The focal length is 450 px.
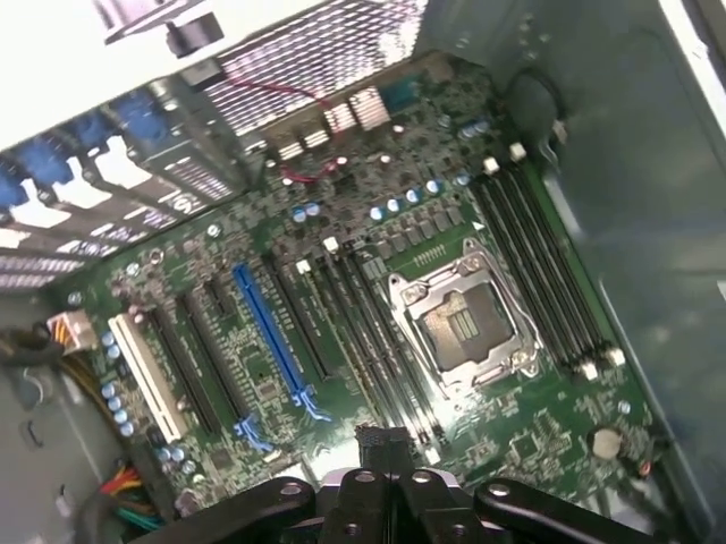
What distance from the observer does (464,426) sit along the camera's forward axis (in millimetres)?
299

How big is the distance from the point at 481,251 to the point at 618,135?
107mm

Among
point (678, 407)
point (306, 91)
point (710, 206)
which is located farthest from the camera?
point (678, 407)

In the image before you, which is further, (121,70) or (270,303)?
(270,303)

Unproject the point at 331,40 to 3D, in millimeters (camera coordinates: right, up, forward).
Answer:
(-14, 110, 205)

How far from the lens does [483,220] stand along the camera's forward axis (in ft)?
0.99

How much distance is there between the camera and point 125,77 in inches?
5.76

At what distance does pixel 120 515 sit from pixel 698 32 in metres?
0.35

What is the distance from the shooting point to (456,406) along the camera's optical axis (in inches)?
11.76

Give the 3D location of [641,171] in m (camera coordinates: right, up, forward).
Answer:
(0.137, 0.052, 0.217)

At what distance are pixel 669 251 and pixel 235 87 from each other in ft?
0.74

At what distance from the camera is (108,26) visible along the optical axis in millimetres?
144

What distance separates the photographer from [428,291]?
0.29m

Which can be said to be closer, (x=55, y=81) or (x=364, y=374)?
(x=55, y=81)

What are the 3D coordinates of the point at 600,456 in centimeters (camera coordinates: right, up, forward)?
(16.1, -12.1, 29.8)

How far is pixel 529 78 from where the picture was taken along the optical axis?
259mm

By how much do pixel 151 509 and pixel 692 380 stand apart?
32.7cm

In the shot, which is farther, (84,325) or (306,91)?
(84,325)

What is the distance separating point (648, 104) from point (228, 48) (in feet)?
0.57

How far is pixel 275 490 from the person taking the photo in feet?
0.30

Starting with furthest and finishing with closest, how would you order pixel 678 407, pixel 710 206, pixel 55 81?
pixel 678 407, pixel 710 206, pixel 55 81

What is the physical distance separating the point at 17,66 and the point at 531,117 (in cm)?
26.2

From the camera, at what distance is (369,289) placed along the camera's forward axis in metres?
0.29
